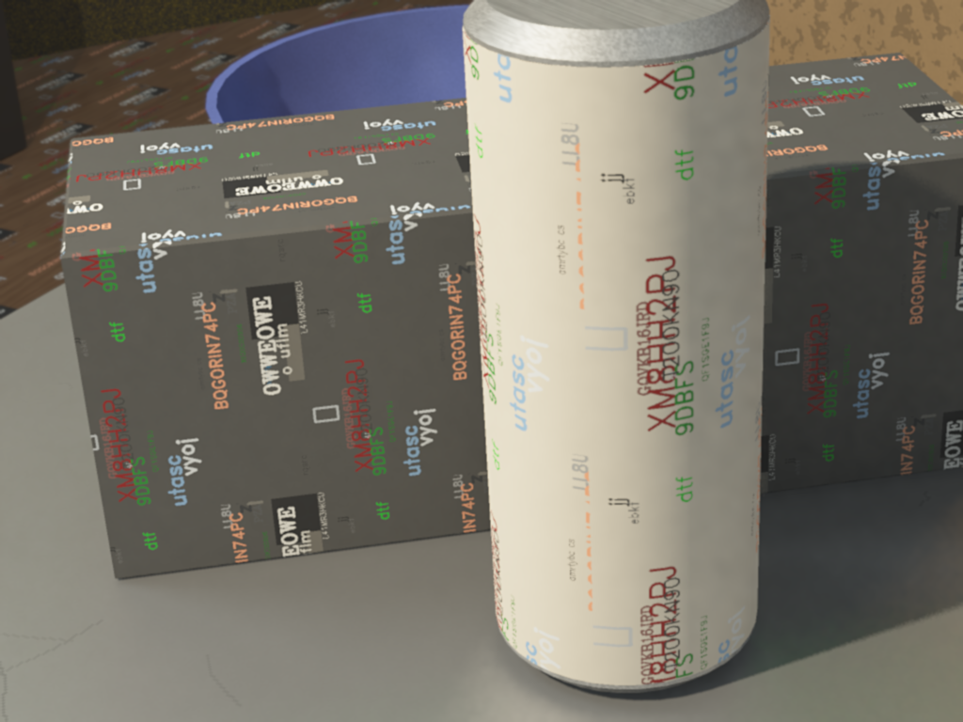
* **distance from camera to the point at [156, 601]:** 40.3 centimeters.
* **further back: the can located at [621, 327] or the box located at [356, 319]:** The box.
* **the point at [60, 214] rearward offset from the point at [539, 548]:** 193.0 centimeters.
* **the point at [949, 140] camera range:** 40.5 centimeters.
